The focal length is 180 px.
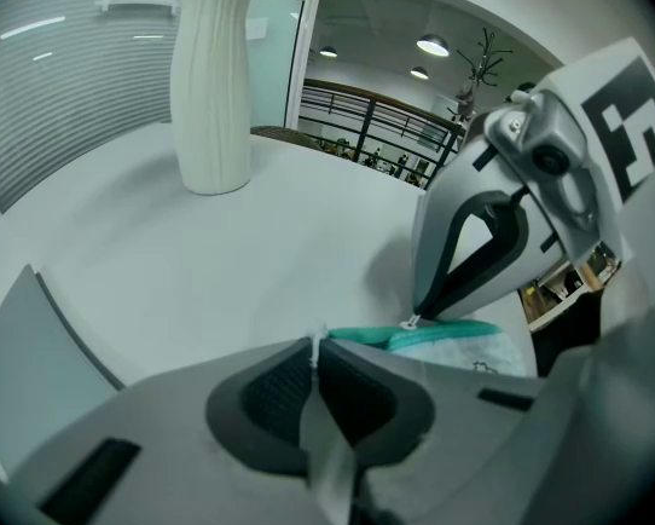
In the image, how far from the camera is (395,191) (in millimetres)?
283

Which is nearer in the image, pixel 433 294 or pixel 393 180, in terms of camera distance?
pixel 433 294

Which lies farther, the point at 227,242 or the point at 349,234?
the point at 349,234

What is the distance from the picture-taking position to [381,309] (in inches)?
5.50

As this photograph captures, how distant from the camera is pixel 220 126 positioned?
0.426ft

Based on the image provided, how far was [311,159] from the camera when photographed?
0.970ft

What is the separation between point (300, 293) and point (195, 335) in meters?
0.08

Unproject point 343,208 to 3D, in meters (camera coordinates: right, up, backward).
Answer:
(0.020, 0.065, -0.215)

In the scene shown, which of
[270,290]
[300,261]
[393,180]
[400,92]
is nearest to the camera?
[270,290]

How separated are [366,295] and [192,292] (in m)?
0.13

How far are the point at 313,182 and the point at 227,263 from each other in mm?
169

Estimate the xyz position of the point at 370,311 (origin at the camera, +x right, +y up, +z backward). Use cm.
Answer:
(3.3, -3.7, -13.6)

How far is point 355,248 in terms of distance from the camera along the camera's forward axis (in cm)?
17.6

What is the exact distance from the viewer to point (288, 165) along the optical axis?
0.857ft

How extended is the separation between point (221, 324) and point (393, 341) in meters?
0.11

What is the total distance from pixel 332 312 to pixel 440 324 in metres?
0.08

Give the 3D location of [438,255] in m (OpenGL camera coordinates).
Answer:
(0.065, 0.003, -0.100)

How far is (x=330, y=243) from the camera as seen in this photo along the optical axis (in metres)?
0.17

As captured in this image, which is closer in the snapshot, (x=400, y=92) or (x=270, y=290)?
(x=270, y=290)

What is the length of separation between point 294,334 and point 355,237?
114 millimetres

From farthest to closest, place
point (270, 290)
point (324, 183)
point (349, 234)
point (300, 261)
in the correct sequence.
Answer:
point (324, 183) → point (349, 234) → point (300, 261) → point (270, 290)

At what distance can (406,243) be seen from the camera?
20.1 centimetres

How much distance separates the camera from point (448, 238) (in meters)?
0.10
